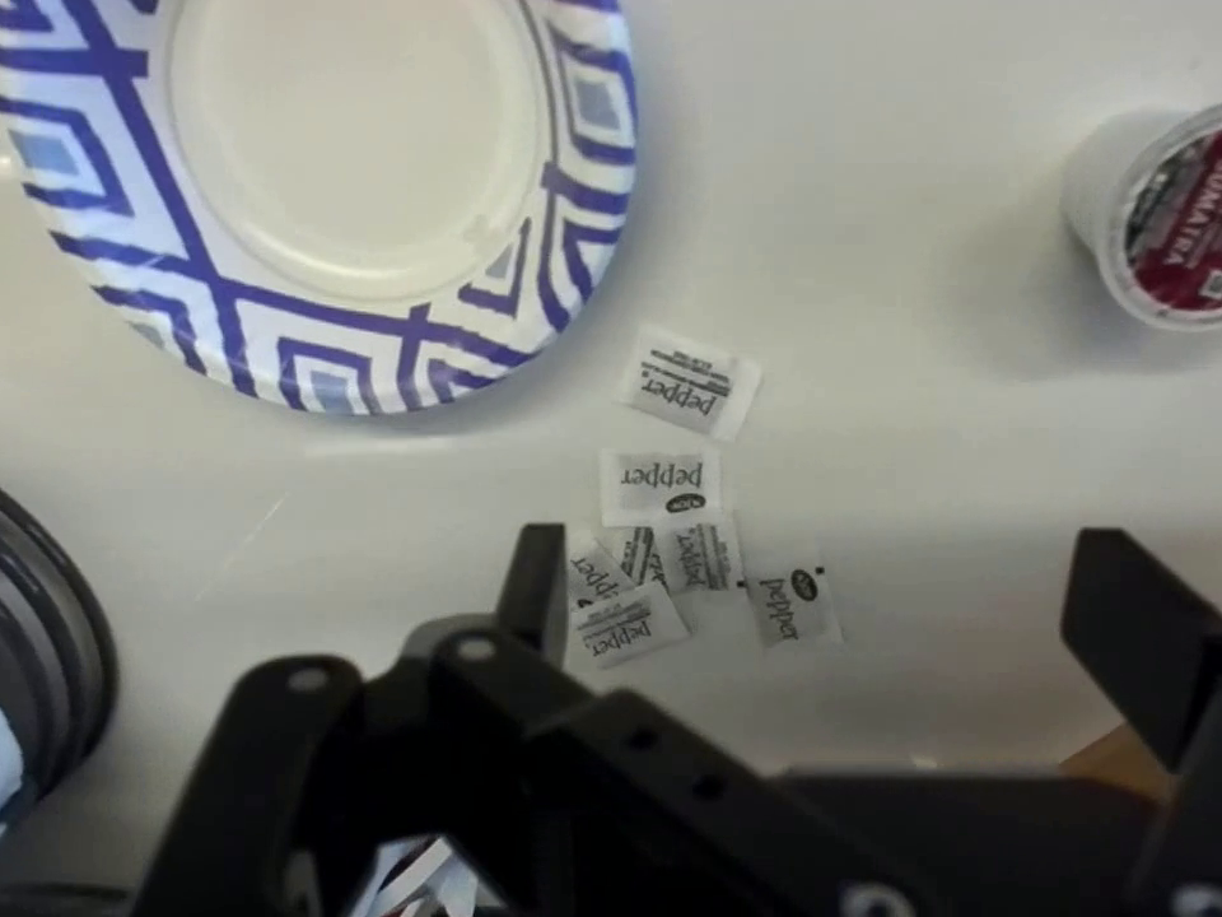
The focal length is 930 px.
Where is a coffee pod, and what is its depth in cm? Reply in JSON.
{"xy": [1211, 229], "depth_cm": 20.5}
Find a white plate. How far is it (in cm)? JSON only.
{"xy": [364, 142], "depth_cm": 24.8}
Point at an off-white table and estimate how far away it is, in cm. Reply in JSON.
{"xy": [912, 434], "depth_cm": 27.9}
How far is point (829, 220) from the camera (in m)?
0.253
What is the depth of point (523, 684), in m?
0.108
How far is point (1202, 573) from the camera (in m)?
0.294
